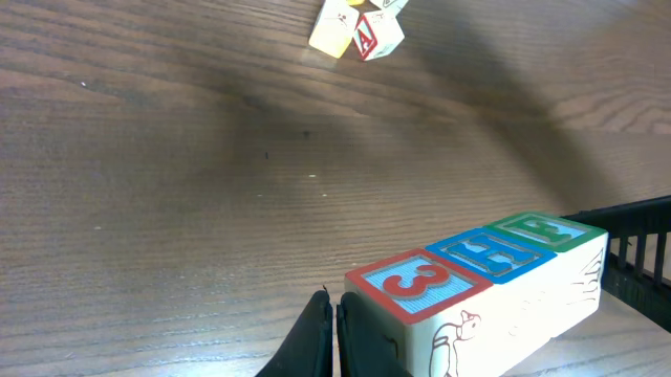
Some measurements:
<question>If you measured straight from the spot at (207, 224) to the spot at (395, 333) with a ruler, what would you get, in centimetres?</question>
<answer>roughly 18.3 centimetres</answer>
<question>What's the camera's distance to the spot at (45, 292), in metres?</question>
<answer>roughly 0.191 metres</answer>
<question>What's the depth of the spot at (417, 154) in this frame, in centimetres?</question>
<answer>roughly 31.3 centimetres</answer>
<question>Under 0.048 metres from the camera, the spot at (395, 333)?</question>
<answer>no</answer>
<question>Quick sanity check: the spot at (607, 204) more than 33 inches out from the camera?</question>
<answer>no</answer>
